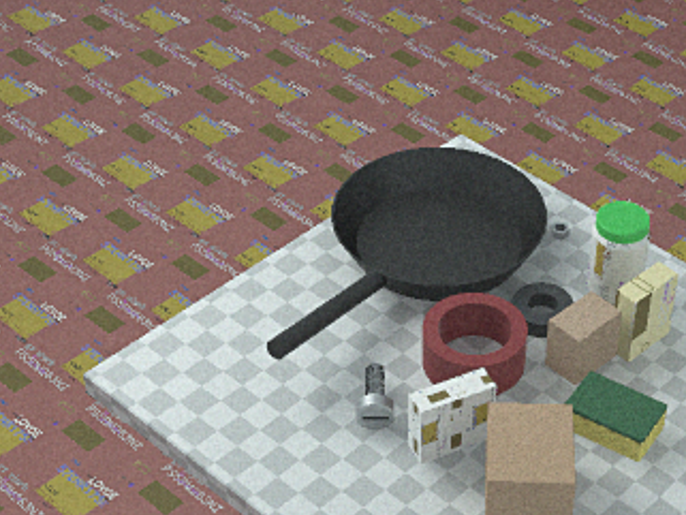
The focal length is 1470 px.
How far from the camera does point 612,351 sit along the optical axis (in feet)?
4.97

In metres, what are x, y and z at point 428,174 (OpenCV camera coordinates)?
(0.099, -0.098, 1.732)

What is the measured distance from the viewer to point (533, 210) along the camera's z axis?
166.0 cm

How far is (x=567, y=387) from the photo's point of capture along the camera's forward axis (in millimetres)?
1494

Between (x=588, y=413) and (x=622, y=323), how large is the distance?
0.12m

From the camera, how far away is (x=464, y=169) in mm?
1726

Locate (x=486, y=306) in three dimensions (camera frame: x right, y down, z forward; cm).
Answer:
(14.7, 5.1, 152.4)

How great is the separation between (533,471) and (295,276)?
0.43m

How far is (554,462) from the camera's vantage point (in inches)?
51.70

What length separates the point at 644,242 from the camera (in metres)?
1.53

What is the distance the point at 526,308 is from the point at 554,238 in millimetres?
143

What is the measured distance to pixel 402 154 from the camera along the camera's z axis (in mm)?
1723

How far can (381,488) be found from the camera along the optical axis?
4.616 ft

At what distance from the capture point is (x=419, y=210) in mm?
1707

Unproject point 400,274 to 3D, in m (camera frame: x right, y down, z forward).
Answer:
(0.063, 0.019, 1.626)
